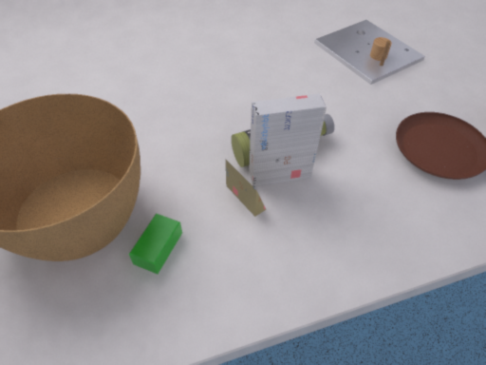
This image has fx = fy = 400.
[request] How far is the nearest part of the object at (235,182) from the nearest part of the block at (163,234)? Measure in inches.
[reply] 3.4 inches.
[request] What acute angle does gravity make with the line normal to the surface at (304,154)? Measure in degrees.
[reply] 90°.
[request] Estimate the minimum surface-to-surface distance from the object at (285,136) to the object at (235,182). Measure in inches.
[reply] 0.3 inches.
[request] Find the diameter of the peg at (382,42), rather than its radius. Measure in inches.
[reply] 1.2 inches.
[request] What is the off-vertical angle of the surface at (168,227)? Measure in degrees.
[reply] 89°.
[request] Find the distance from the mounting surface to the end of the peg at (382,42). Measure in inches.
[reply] 1.1 inches.
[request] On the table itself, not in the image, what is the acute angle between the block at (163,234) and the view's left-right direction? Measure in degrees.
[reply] 68°.
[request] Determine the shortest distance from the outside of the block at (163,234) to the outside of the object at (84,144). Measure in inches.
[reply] 1.0 inches.
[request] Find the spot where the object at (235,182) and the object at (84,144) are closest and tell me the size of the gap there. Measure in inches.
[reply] 4.1 inches.
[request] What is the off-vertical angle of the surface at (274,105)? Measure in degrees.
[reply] 90°.
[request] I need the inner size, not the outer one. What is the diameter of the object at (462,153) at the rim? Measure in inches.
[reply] 5.1 inches.
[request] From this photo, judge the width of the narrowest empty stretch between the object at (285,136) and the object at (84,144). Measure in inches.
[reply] 5.3 inches.
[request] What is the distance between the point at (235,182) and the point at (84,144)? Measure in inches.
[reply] 8.4 inches.
